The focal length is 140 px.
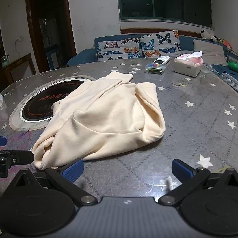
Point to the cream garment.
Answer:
(105, 118)

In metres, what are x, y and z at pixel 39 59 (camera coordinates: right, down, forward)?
(-1.568, -1.170, 2.146)

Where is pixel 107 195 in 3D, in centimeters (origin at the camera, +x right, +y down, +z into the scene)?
(-1.6, 9.5, 15.1)

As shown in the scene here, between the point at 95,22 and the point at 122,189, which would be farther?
the point at 95,22

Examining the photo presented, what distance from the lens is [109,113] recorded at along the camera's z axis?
21.9 centimetres

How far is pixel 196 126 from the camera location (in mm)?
227

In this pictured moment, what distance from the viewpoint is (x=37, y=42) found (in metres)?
1.97

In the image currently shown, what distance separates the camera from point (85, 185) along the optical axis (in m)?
0.17

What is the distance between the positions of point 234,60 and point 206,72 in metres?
2.00

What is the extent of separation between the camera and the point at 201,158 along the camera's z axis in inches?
6.81

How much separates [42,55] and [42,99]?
8.385 ft

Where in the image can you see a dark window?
[164, 8]

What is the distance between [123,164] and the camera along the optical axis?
0.614ft

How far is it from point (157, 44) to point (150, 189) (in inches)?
80.95

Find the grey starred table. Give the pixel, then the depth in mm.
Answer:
(200, 117), 246 mm

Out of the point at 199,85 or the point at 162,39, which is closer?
the point at 199,85

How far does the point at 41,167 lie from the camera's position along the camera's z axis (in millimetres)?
180

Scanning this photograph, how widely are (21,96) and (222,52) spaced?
265.3 centimetres

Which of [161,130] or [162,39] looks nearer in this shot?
[161,130]

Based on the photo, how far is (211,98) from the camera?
300 mm
